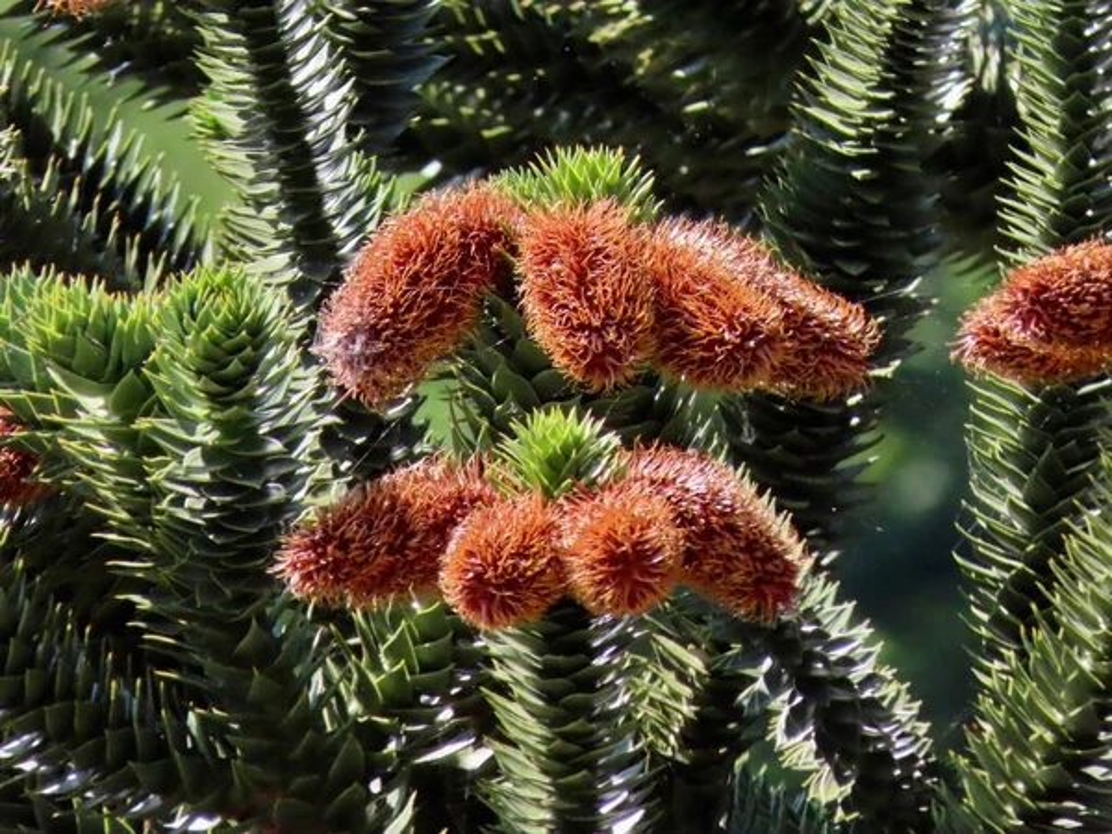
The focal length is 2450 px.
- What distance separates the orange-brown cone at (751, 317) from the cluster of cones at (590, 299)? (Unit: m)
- 0.062 metres
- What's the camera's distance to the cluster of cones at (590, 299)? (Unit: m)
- 0.910 metres
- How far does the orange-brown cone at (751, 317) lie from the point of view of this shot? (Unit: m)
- 0.922 metres
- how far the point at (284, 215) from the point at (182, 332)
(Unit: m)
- 0.268 metres
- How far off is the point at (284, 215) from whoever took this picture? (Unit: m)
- 1.210 metres
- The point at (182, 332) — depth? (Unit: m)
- 0.950 metres
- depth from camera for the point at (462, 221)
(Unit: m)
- 0.970 metres
